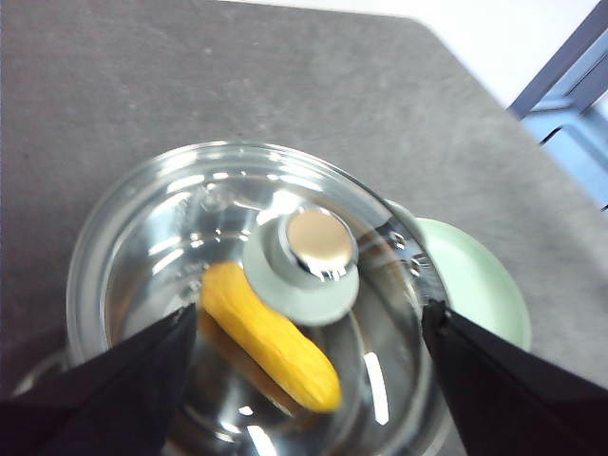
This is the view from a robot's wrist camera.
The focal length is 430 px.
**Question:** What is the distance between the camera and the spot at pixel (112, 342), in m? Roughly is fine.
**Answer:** Approximately 0.23 m.

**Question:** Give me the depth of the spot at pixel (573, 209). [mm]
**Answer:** The camera is 732 mm from the spot at pixel (573, 209).

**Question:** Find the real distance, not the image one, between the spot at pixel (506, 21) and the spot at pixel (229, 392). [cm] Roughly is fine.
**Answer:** Around 122 cm, point to point.

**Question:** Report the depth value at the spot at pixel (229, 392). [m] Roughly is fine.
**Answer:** Roughly 0.31 m from the viewpoint.

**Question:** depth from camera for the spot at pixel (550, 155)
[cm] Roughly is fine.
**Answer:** Close to 82 cm.

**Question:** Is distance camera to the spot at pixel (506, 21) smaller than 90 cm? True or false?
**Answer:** False.

